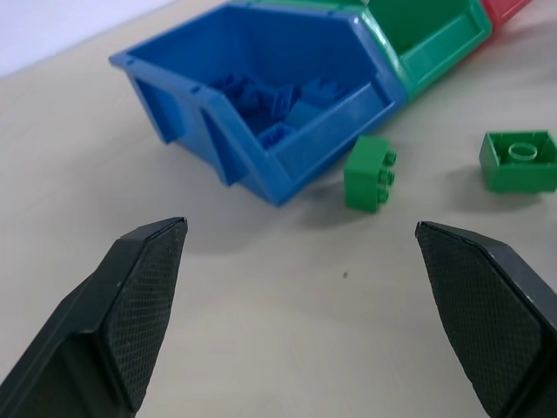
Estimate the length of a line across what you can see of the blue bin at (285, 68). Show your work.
Real span ≈ 16.5 cm
Endpoints: (179, 141), (363, 16)
Apparent span = √((363 − 179)² + (141 − 16)²) = 222 px
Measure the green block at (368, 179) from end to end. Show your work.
Real span ≈ 4.4 cm
Endpoints: (366, 211), (372, 136)
Apparent span = √((372 − 366)² + (211 − 136)²) = 75 px
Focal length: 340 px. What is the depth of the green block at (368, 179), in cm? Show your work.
Depth = focal length × real span / apparent span = 340 × 4.4 / 75 = 19.9 cm
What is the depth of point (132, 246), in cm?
7.4
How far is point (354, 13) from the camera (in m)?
0.22
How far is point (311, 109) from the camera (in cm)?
25.0
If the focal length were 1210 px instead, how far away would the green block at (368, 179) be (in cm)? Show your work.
Depth = focal length × real span / apparent span = 1210 × 4.4 / 75 = 71.0 cm
